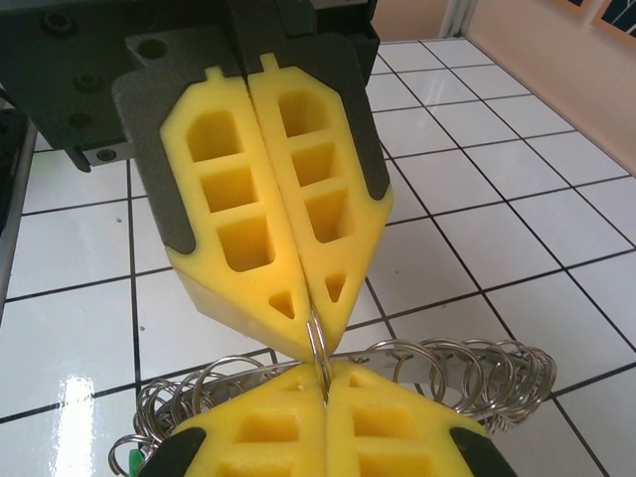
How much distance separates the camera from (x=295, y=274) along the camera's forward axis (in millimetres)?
83

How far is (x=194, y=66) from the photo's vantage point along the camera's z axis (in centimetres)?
8.4

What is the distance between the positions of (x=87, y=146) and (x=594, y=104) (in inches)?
26.65

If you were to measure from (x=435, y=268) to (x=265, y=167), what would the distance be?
321 millimetres

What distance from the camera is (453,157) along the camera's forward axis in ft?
1.616

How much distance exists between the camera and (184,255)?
78mm

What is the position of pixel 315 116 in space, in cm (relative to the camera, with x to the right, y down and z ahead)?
(-0.1, -3.0, 9.3)

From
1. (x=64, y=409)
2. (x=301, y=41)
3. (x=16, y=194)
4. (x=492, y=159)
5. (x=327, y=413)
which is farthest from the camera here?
(x=492, y=159)

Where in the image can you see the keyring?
(317,343)

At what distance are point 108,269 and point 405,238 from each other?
0.281 metres

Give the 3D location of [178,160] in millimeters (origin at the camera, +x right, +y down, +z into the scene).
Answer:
(-28, -17, 80)

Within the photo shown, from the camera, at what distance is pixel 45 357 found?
291 mm

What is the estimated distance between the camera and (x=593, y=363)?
1.067 ft

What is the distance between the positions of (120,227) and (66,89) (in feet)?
1.018

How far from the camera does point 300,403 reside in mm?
71

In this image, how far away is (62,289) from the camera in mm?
328

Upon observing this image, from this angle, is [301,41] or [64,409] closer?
[301,41]

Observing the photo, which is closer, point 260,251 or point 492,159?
point 260,251
